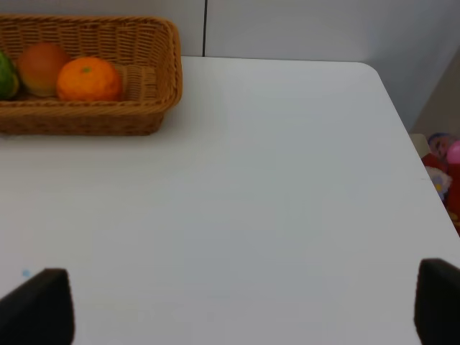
<question>The red-orange fruit width?
[a] 55 mm
[b] 27 mm
[c] 14 mm</question>
<answer>[a] 55 mm</answer>
<question>What is the distance between the camera and the orange?
[a] 500 mm
[b] 288 mm</question>
<answer>[a] 500 mm</answer>
<question>How far away does the light tan basket sit from the point where this was shot?
[a] 1080 mm
[b] 599 mm
[c] 1948 mm
[d] 332 mm</question>
<answer>[b] 599 mm</answer>
